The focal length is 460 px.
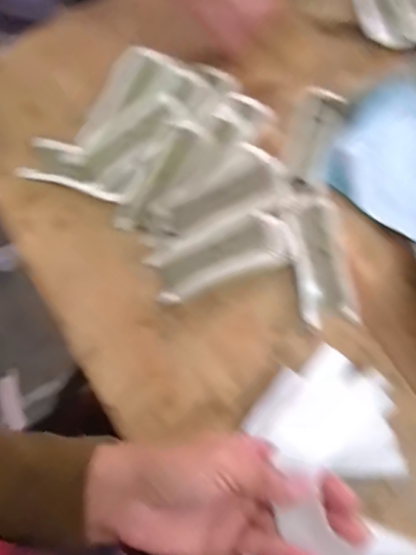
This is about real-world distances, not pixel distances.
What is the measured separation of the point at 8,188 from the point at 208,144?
0.213m

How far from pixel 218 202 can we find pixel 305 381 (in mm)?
177

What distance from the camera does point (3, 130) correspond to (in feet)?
1.617

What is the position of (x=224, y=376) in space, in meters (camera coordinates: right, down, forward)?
(0.015, 0.089, 0.414)

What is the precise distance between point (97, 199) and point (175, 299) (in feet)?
0.415

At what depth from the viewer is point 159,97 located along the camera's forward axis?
0.447 m

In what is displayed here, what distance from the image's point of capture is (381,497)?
381mm

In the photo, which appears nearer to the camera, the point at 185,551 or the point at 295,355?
the point at 185,551

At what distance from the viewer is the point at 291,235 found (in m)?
0.422

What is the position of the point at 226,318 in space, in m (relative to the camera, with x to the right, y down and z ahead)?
(0.017, 0.037, 0.426)

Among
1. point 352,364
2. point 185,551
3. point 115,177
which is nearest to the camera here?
point 185,551

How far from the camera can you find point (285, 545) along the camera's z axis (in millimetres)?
267

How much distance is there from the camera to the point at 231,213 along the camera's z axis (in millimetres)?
419

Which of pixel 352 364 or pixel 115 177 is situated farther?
pixel 115 177

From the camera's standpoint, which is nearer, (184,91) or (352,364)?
(352,364)

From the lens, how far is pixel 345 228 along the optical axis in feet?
1.418

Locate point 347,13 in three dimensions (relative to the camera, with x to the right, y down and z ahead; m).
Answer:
(0.147, -0.278, 0.479)

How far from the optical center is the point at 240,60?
0.465m

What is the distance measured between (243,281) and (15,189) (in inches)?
9.87

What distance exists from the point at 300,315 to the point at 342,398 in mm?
79

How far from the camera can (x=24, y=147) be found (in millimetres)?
496

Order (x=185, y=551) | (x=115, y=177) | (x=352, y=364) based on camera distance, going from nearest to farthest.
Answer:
(x=185, y=551), (x=352, y=364), (x=115, y=177)
